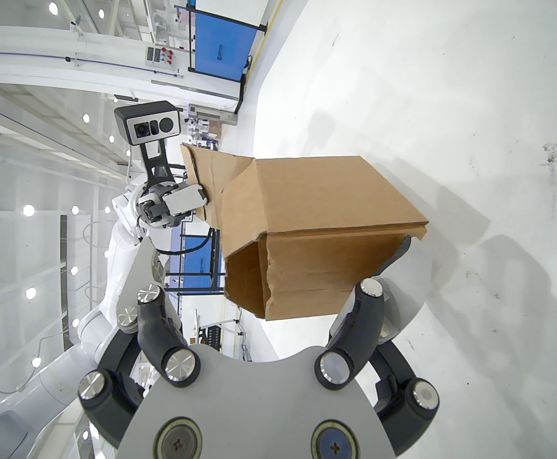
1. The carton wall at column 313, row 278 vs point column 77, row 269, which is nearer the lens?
carton wall at column 313, row 278
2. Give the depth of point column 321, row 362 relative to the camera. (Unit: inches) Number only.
2.3
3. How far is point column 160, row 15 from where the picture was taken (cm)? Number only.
359.1
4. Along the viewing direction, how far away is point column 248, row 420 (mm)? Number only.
50
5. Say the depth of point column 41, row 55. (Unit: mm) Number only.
2951
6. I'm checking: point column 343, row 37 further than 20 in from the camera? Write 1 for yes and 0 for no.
0
